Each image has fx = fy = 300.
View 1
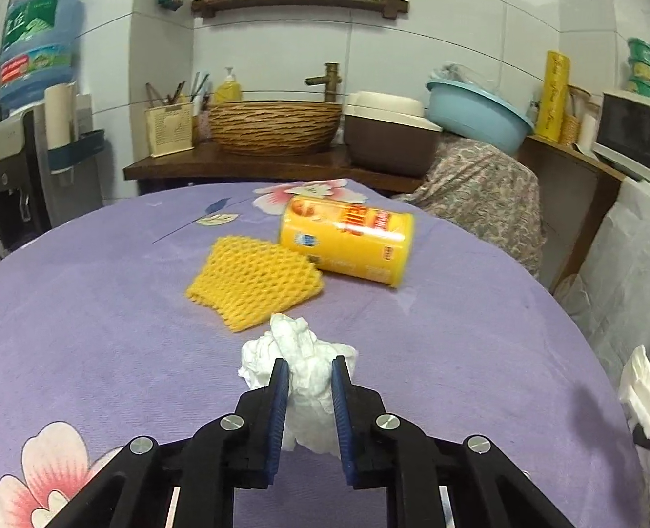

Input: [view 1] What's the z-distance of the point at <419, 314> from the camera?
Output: approx. 24.4 cm
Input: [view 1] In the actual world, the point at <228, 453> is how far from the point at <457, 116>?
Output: approx. 84.1 cm
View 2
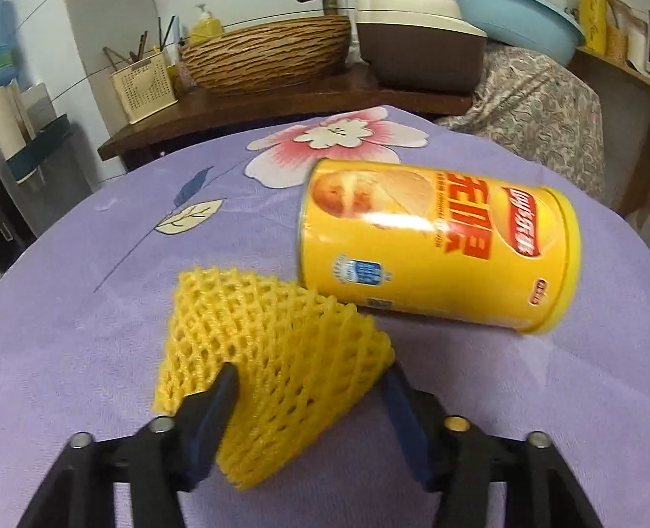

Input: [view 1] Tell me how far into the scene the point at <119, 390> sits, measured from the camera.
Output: approx. 14.7 cm
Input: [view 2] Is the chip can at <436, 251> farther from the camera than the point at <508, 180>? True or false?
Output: false
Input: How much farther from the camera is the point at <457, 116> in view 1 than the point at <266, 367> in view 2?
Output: 56.9 cm
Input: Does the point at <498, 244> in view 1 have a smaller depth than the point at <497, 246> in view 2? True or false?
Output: false
